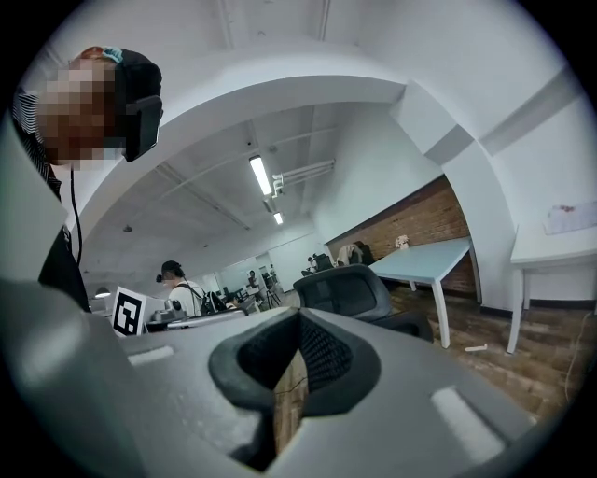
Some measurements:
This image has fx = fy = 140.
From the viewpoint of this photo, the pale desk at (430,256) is 1.13 meters away.
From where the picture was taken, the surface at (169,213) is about 2.88 meters away.
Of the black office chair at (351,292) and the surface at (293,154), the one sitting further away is the surface at (293,154).
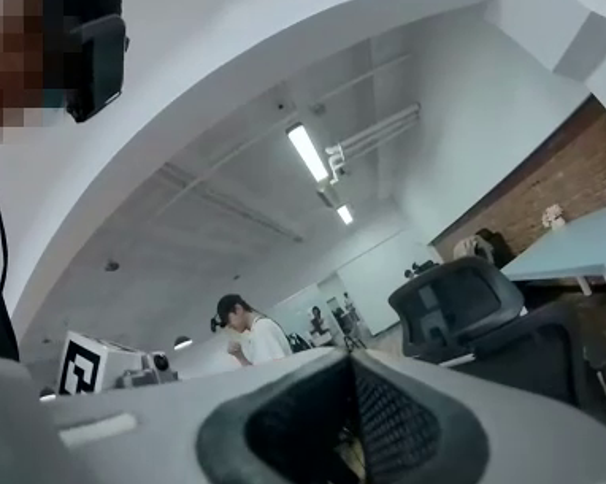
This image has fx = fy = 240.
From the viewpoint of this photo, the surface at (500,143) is 1.56 meters away.
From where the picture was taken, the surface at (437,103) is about 2.11 meters away.
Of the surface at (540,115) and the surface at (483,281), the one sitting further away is the surface at (540,115).
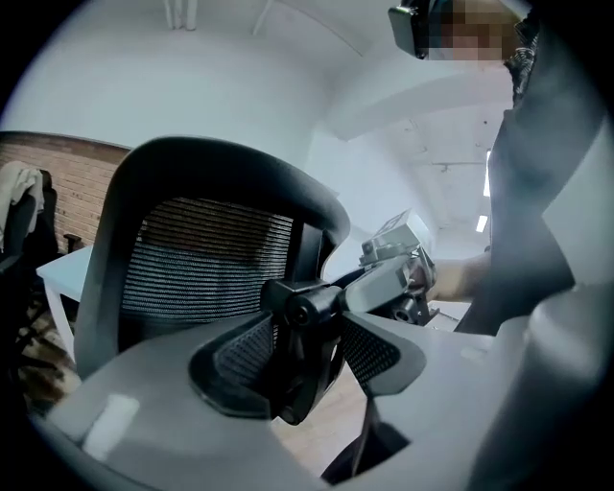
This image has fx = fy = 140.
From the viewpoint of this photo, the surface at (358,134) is 1.05 meters away.
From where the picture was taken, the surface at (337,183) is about 1.21 meters away.
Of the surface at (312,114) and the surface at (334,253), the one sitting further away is the surface at (334,253).
